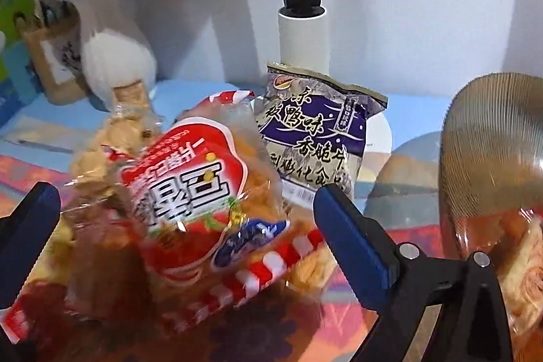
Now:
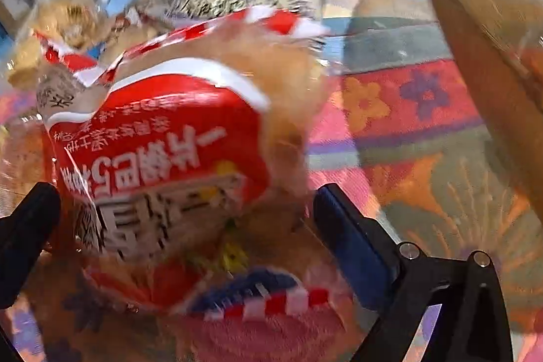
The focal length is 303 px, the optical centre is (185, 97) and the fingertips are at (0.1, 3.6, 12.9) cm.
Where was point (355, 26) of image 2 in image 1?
[377, 190]
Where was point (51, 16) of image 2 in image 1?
[121, 132]
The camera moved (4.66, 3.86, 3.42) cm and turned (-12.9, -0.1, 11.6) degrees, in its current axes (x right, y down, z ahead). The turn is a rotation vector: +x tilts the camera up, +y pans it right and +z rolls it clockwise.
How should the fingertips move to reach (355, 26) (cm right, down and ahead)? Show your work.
Match in image 1: (377, 190)
Lens distortion: too large to triangulate
Depth by eye ≈ 15.3 cm
Right of the camera ≈ 9.9 cm
Down from the camera ≈ -4.1 cm
From the fingertips = (right, down, depth) - fingertips = (9.9, -4.1, 15.3) - (0.1, 3.6, 12.9) = (9.8, -7.7, 2.4) cm
Is that point where the fingertips would close? no
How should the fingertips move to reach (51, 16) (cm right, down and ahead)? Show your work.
Match in image 1: (121, 132)
Lens distortion: too large to triangulate
Depth by eye ≈ 18.2 cm
Right of the camera ≈ -8.9 cm
Down from the camera ≈ -5.4 cm
From the fingertips = (right, down, depth) - fingertips = (-8.9, -5.4, 18.2) - (0.1, 3.6, 12.9) = (-9.0, -9.0, 5.3) cm
Is that point where the fingertips would close? no
